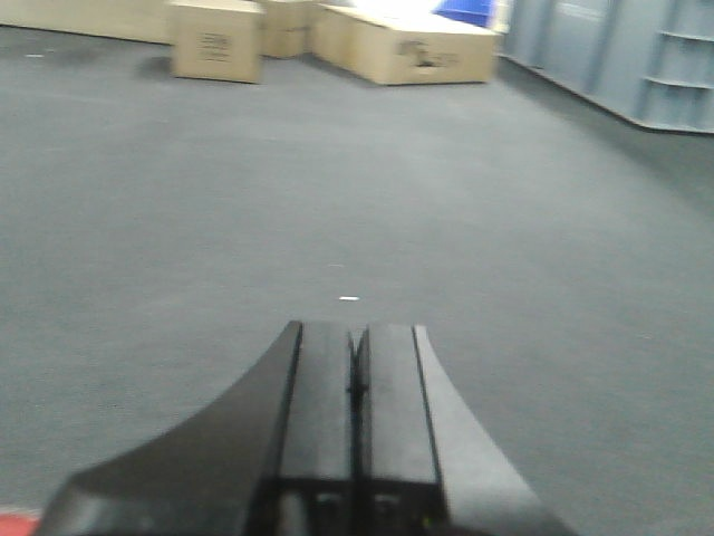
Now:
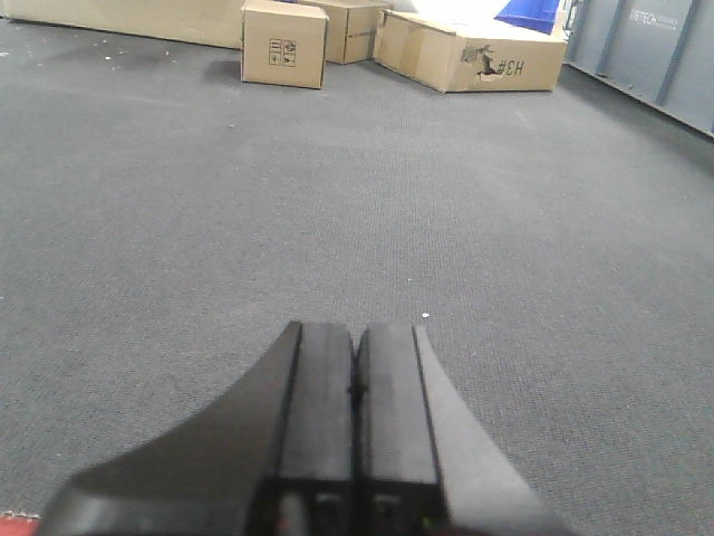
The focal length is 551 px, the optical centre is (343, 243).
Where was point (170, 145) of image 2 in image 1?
[97, 142]
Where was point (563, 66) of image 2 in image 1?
[499, 58]
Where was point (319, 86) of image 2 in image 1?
[255, 80]
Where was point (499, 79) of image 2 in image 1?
[434, 72]
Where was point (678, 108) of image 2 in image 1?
[606, 98]
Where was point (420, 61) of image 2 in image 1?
[356, 55]
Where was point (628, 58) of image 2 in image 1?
[557, 50]
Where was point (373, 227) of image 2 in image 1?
[305, 217]
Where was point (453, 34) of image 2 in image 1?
[388, 27]
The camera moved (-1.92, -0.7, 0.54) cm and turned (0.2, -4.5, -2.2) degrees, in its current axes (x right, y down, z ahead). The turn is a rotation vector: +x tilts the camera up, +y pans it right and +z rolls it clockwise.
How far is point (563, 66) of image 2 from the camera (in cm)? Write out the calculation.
In image 1: (499, 58)
Lens distortion: small
Corrected for the turn = (499, 58) rotated by (-0.2, 4.5, 2.2) degrees = (554, 62)
Disparity in x = 554 − 563 = -9 px, too small to triangulate
Depth by eye ≈ 126.8 cm
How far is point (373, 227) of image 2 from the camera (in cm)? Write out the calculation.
In image 1: (305, 217)
Lens distortion: small
Corrected for the turn = (305, 217) rotated by (-0.2, 4.5, 2.2) degrees = (349, 218)
Disparity in x = 349 − 373 = -24 px
Pixels from centre = 349 − 343 = 6 px
Depth = (focal length × move right − pixels from centre × move ahead) ÷ disparity = (551 × (-1.92) − 6 × 0.54) ÷ (-24) = (-1057.92 − 3.24) ÷ (-24) = -1061.16 ÷ (-24) = 44.2 cm
